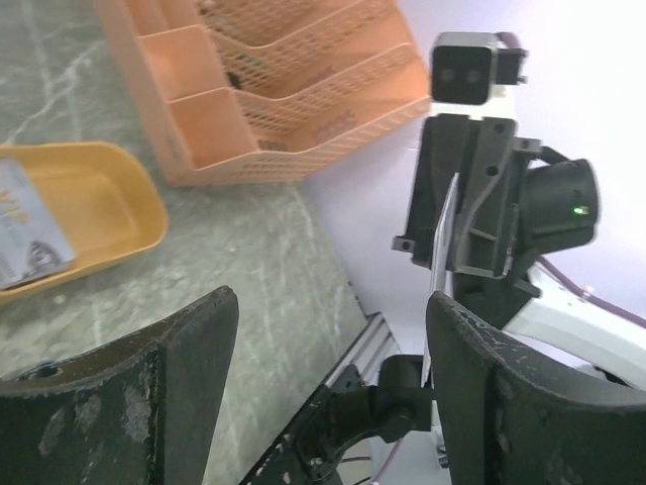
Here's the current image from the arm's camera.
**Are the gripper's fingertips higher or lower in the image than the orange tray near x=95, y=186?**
lower

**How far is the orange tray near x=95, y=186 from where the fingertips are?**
342 millimetres

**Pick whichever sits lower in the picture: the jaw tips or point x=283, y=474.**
point x=283, y=474

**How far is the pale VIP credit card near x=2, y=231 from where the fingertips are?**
272 millimetres

